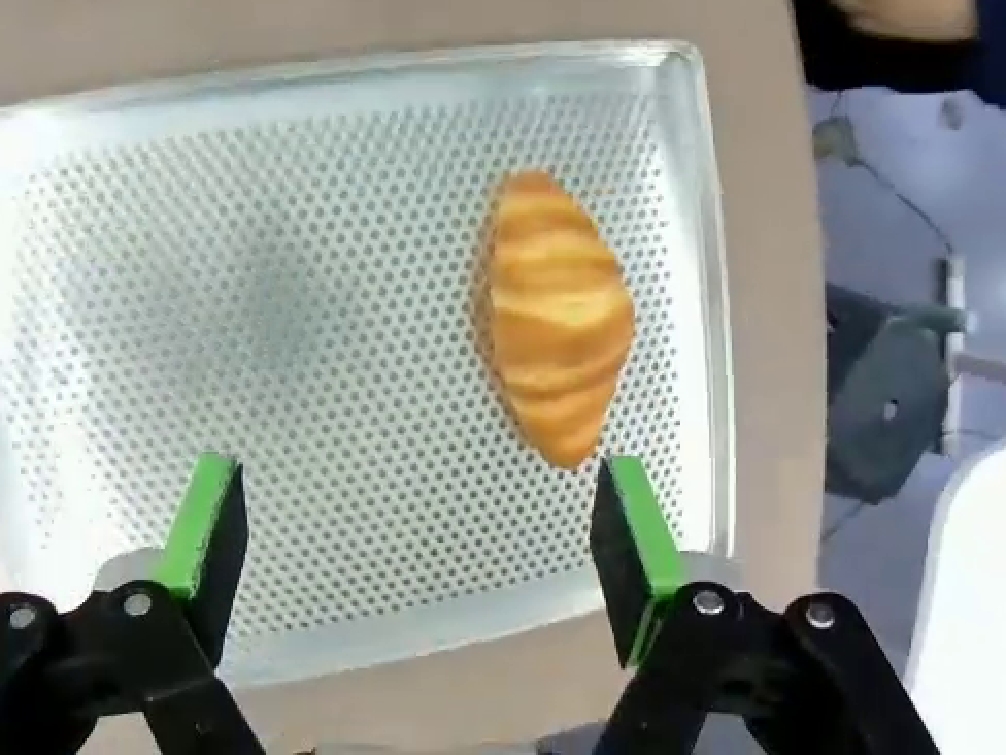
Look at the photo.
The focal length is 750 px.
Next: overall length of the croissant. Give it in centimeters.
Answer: 13.4
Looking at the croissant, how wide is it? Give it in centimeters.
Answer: 6.8
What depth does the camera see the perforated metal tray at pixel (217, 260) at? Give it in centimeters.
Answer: 34.0
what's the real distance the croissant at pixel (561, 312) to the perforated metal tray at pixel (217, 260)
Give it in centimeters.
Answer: 15.9
